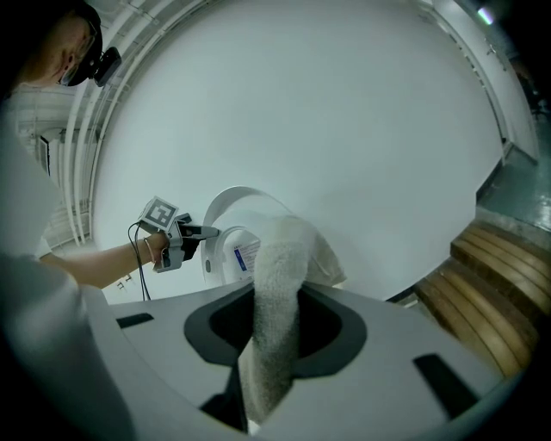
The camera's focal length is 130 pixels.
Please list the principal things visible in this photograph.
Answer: Gripper, cloth, person, wearable hand device, white rounded object, slatted wood
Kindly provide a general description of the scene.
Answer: A wide-angle view shows a pale, towel-like cloth at the dark jaws of a gripper, in front of a large plain white surface. On the left, a person wearing glasses and a head-mounted device extends an arm fitted with a hand-worn device towards a white rounded object. Slatted wood is visible on the right.
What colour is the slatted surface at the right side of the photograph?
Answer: The slatted surface is brown.
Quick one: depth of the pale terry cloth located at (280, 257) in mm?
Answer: 92 mm
